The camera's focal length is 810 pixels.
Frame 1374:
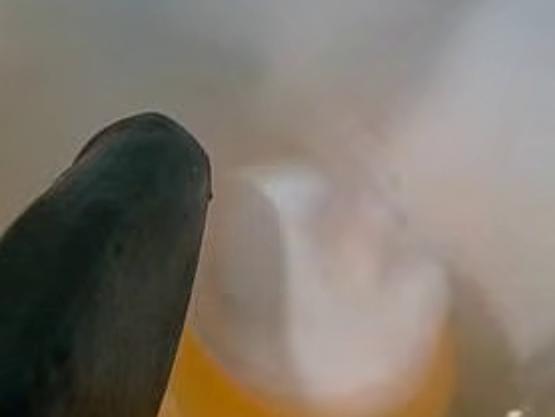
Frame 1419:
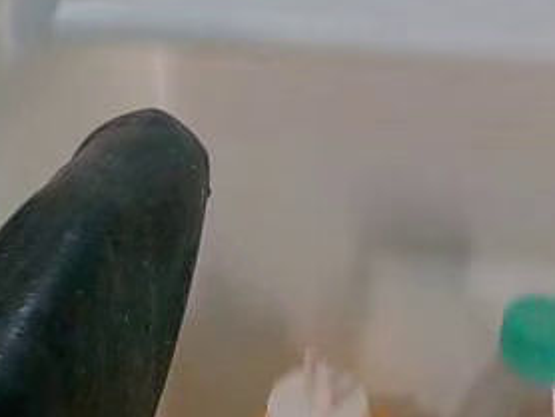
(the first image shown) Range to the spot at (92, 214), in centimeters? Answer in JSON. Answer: {"estimate_cm": 7.5}
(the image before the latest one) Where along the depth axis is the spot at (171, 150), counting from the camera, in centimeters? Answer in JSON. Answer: {"estimate_cm": 8.6}
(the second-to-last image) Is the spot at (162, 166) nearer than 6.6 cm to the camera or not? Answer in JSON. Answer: {"estimate": false}
